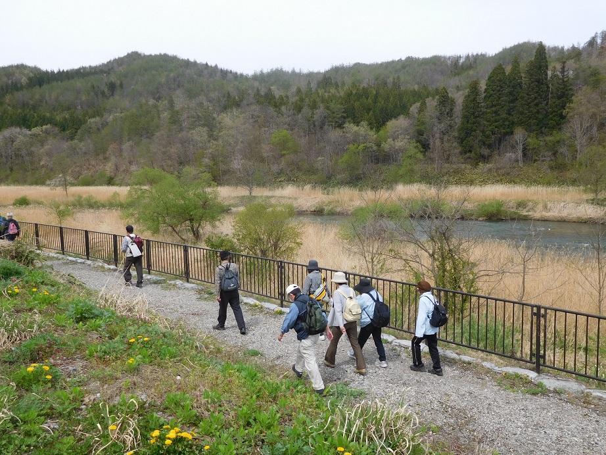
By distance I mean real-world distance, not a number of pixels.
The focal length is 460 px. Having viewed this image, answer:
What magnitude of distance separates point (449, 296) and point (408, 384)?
161 inches

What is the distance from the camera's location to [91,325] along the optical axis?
6.91 metres

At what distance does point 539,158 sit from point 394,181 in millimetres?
24840

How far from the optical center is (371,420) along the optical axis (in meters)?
4.68

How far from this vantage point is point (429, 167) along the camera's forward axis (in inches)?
2427

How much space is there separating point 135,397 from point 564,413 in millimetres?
4896

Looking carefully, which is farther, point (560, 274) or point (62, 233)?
point (62, 233)

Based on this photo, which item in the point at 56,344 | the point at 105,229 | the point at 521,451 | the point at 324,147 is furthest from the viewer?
the point at 324,147

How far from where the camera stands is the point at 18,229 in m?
14.3

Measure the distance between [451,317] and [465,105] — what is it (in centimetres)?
6232

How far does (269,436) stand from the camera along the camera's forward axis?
171 inches

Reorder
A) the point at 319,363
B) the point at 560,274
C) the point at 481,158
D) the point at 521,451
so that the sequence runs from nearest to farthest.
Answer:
1. the point at 521,451
2. the point at 319,363
3. the point at 560,274
4. the point at 481,158

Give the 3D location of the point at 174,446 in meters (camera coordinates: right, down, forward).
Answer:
(-1.14, 1.94, 4.11)

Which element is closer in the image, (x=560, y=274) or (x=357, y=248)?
(x=560, y=274)

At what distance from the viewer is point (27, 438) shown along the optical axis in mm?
4035

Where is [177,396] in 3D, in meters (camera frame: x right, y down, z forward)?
(-1.31, 1.76, 4.84)

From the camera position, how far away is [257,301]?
10492 mm

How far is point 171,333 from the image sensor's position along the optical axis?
7355mm

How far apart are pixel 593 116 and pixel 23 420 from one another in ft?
219

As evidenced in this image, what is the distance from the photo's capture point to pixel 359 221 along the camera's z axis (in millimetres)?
17094

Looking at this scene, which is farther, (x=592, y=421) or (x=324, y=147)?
(x=324, y=147)

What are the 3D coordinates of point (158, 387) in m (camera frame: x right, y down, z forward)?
(-1.60, 1.77, 5.12)

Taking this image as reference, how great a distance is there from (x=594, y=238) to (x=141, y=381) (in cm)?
2219
